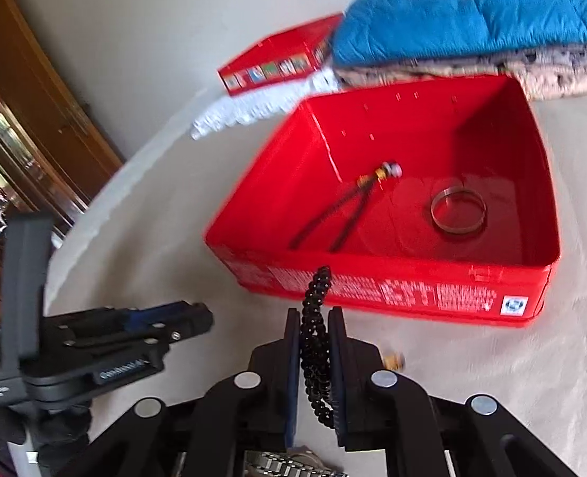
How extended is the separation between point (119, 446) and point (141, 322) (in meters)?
0.191

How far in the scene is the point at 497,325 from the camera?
0.175 meters

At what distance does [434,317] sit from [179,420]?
17.8 centimetres

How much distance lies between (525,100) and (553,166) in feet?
0.239

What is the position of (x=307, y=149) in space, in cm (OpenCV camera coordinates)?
(1.6, -10.6, 37.8)

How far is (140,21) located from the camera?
0.828 metres

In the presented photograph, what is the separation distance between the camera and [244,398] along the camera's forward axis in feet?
0.227

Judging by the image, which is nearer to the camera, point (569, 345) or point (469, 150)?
point (569, 345)

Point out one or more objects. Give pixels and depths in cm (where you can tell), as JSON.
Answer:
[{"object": "black bead necklace", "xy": [320, 284]}, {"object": "metal bangle", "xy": [458, 212]}, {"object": "dark corded bracelet", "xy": [359, 206]}, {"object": "open red box", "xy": [393, 291], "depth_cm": 19.1}]

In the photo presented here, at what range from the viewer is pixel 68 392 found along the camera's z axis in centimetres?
12.0

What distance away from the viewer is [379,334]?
8.38 inches

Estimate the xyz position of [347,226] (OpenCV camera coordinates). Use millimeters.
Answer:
(48, -11, 287)

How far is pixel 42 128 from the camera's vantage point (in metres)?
1.361

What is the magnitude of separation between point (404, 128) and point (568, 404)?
1.047ft

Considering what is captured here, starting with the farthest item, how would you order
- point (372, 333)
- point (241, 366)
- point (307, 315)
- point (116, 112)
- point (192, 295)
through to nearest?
1. point (116, 112)
2. point (192, 295)
3. point (241, 366)
4. point (372, 333)
5. point (307, 315)

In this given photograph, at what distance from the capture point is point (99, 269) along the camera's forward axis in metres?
0.451

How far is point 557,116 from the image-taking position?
26.1 cm

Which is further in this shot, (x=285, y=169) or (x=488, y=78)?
(x=285, y=169)
